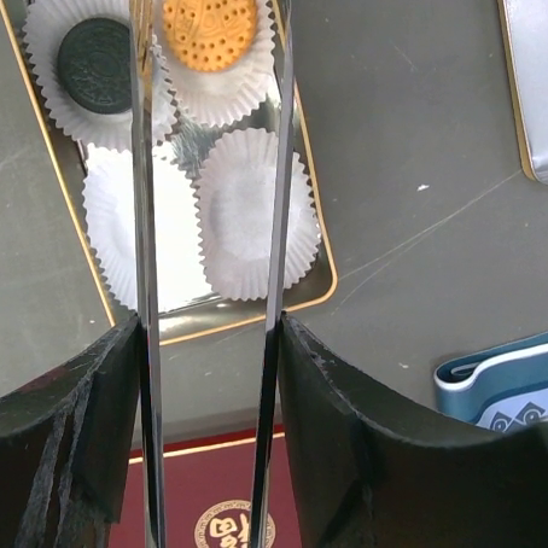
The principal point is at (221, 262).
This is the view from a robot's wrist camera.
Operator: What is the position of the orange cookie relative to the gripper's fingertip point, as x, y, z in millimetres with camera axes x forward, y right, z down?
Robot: (76, -2, -141)
